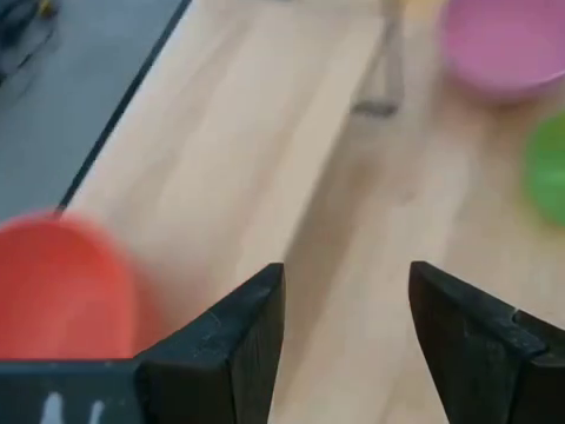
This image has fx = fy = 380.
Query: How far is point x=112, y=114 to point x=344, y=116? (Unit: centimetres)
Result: 172.8
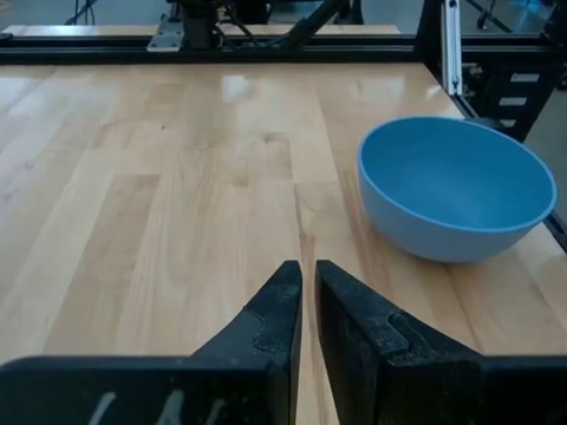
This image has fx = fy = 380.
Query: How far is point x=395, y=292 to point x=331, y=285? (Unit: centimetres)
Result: 23.1
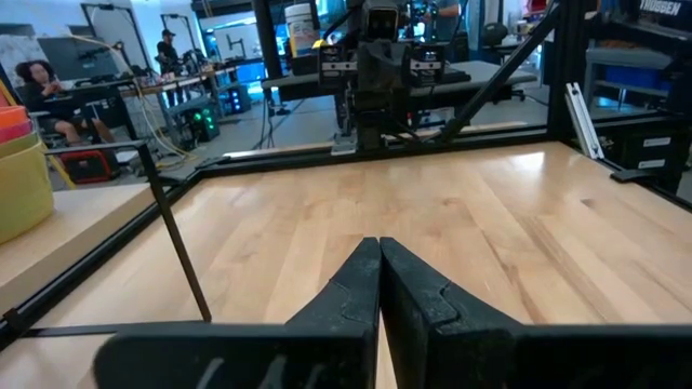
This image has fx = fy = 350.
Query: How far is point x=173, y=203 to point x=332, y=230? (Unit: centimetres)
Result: 33.5
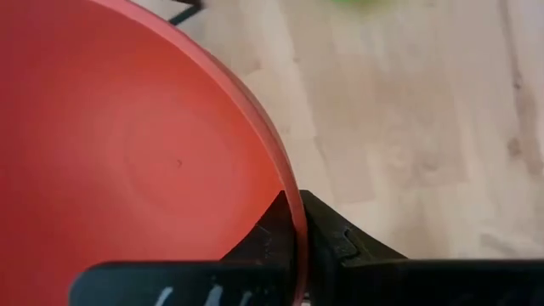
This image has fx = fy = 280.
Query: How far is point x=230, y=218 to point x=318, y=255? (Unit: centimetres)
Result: 6.5
